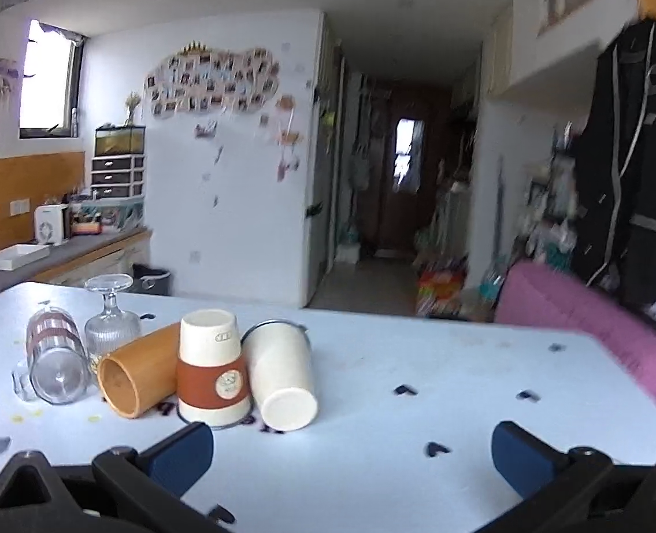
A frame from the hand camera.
distance from camera to the spot at (193, 82), in centimetres?
Answer: about 255 cm
Give a pixel on a paper cup, and its distance along the optical axis in centimetres. (Use "n/a" if it's out of view.)
Answer: (214, 369), 39 cm
The spot at (451, 120) nearer to the lens than the spot at (508, 210)?
Answer: nope
Would you say the spot at (191, 154) or the pink chair is farther from the camera? (Use "n/a" if it's out of view.)
Answer: the spot at (191, 154)
Where in the image can you see a cream cup? (Use "n/a" if it's out of view.)
Answer: (284, 374)
